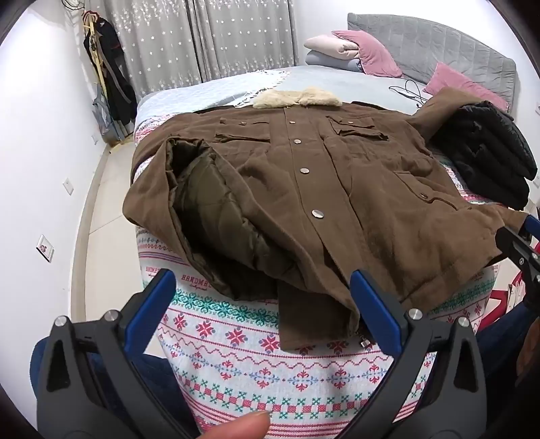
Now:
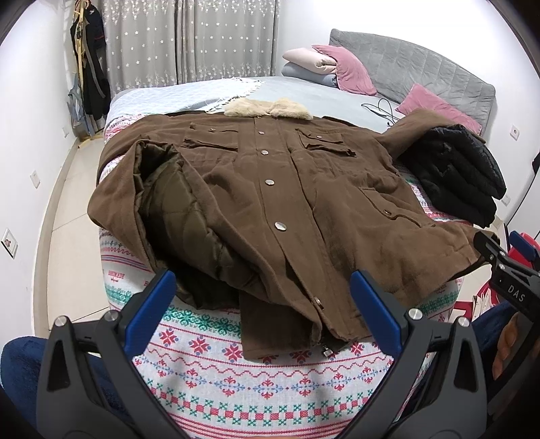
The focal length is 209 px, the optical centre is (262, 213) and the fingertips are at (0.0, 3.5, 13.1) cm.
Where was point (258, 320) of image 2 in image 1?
[296, 310]
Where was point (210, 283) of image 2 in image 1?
[249, 273]
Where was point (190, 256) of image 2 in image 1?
[226, 247]
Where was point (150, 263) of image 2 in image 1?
[187, 257]
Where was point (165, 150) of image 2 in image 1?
[196, 146]
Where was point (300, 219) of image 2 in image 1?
[337, 206]
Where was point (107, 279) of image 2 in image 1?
[145, 275]
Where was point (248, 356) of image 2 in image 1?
[284, 347]
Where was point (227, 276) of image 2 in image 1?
[265, 265]
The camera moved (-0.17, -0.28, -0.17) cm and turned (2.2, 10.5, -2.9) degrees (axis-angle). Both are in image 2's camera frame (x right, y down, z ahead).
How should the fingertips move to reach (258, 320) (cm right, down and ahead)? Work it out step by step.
Match in image 1: (296, 310)
Lens distortion: small
With the camera's turn undone = (296, 310) rotated by (-2.2, -10.5, 2.9) degrees = (253, 319)
Disparity in x = 253 - 258 = -5 px, too small to triangulate
Depth ≈ 15.5 cm
Right of the camera ≈ -0.3 cm
Down from the camera ≈ 8.7 cm
Offset = (right, down, depth) - fingertips = (-0.3, 8.7, 15.5) - (0.0, 3.5, 13.1) = (-0.3, 5.2, 2.4) cm
Between the fingers? no
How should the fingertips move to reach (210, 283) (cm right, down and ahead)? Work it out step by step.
Match in image 1: (249, 273)
Lens distortion: small
With the camera's turn undone = (249, 273) rotated by (-2.2, -10.5, 2.9) degrees = (206, 282)
Disparity in x = 206 - 210 = -4 px, too small to triangulate
Depth ≈ 17.7 cm
Right of the camera ≈ -4.6 cm
Down from the camera ≈ 6.2 cm
Offset = (right, down, depth) - fingertips = (-4.6, 6.2, 17.7) - (0.0, 3.5, 13.1) = (-4.6, 2.7, 4.6) cm
Between the fingers? no
